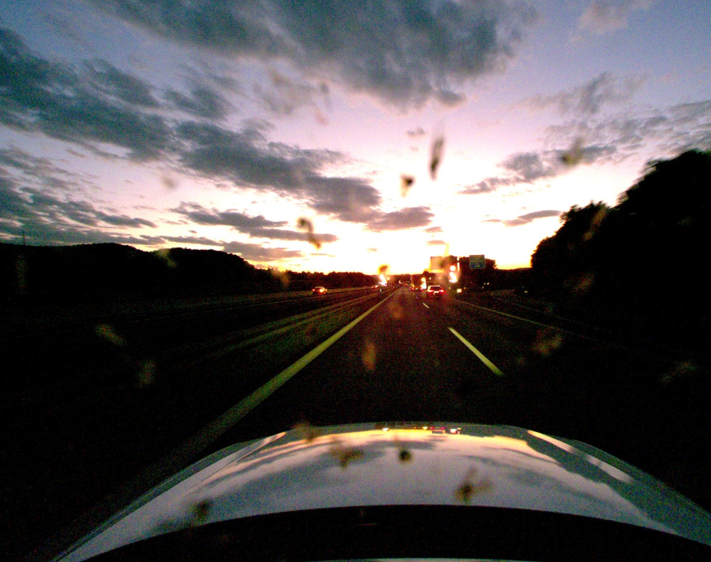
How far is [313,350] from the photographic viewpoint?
8.87 m

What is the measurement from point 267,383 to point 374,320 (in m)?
10.1

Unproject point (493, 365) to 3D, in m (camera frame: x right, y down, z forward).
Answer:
(2.53, 1.54, 6.51)

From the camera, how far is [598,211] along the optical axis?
1848 inches

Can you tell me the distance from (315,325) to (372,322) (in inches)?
109

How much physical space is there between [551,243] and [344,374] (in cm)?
6899

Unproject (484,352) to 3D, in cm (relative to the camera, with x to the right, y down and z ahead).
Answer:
(279, 153, 770)

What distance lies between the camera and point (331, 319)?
49.9 ft

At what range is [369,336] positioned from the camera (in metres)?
11.1

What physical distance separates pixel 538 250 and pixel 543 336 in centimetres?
6265

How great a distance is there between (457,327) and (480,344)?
12.5ft

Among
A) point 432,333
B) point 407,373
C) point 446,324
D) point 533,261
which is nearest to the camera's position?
point 407,373

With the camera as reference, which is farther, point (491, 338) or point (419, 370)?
point (491, 338)

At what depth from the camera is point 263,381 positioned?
20.0ft

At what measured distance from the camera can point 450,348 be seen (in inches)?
332

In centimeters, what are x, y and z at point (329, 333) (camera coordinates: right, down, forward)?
(-81, 165, 1184)

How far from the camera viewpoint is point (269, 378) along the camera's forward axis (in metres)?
6.22

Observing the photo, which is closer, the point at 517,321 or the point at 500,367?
the point at 500,367

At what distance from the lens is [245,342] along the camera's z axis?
7146mm

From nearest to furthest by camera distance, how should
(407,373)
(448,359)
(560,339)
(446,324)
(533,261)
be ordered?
(407,373) < (448,359) < (560,339) < (446,324) < (533,261)

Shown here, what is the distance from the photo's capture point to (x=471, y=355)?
754 cm

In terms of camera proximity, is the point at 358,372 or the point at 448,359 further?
the point at 448,359

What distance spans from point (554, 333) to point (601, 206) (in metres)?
46.1
